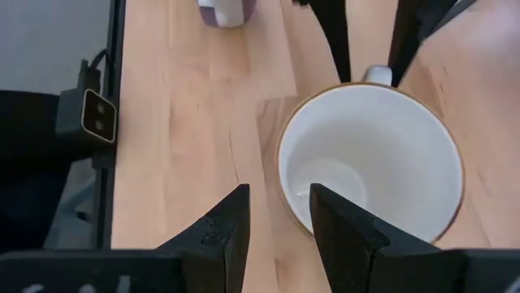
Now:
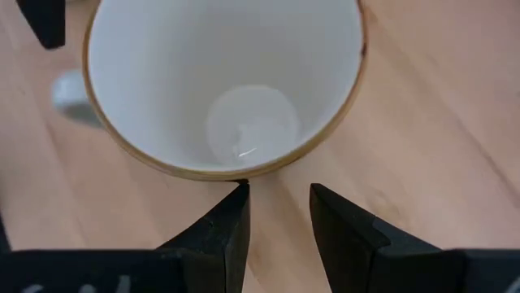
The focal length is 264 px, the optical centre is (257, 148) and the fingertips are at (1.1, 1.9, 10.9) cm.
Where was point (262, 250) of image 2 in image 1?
[290, 266]
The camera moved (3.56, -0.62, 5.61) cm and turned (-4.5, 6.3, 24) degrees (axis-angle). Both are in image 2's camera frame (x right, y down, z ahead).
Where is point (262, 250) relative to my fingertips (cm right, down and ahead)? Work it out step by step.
Same point in image 1: (290, 266)
Lens distortion: small
With the camera's turn undone = (290, 266) rotated by (4.5, -6.3, -24) degrees = (300, 224)
Shift in x = 300 - 262 = 38 px
Pixels from centre = 300 - 257 = 43 px
Depth = (focal length * move right - pixels from centre * move ahead) / shift = (264 * 3.56 - 43 * 5.61) / 38 = (939.84 - 241.23) / 38 = 698.61 / 38 = 18.4 cm
Right of the camera = (x - centre x) * depth / focal length = (262 - 257) * 18.4 / 264 = 0.3 cm
Down from the camera = (y - centre y) * depth / focal length = (250 - 148) * 18.4 / 264 = 7.1 cm
From the fingertips = (right, down, depth) - fingertips = (0.3, 7.1, 18.4) - (1.1, 1.9, 10.9) = (-0.8, 5.2, 7.5) cm
Between the fingers? no
